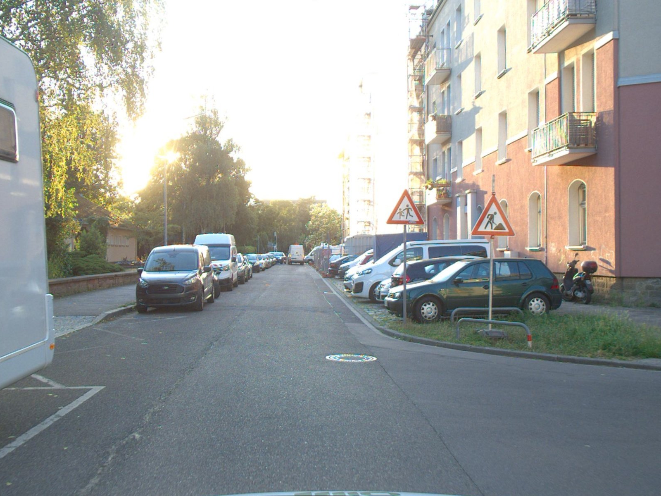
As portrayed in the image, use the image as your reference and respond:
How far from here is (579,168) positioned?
809 inches

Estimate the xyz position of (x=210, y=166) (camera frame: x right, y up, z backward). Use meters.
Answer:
(-10.71, 6.94, -59.14)

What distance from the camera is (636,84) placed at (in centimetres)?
1786

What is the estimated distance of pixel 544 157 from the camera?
21067 mm

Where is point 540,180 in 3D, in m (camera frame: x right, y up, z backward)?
(7.55, 2.31, -24.24)

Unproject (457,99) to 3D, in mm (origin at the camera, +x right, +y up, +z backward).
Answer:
(6885, 7680, -36330)

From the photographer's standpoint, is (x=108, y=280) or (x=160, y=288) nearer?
(x=160, y=288)

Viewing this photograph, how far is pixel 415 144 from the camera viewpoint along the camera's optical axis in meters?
43.4

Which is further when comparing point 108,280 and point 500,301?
point 108,280

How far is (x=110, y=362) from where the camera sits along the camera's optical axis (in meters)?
9.66

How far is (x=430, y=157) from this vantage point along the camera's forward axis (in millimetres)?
43636

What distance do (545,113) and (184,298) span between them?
1417cm

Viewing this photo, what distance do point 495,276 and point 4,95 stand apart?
12.0 m

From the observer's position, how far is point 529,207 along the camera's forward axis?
25.4 m

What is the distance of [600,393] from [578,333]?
4112 mm

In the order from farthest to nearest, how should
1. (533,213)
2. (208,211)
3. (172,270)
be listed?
(208,211)
(533,213)
(172,270)

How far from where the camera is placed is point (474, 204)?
1274 inches

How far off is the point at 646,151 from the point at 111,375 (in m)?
15.0

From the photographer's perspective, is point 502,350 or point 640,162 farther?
point 640,162

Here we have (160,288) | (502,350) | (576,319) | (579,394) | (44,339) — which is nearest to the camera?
(44,339)

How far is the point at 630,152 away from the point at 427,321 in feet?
25.4

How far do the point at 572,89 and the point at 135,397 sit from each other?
1861cm

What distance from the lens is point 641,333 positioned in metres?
11.4
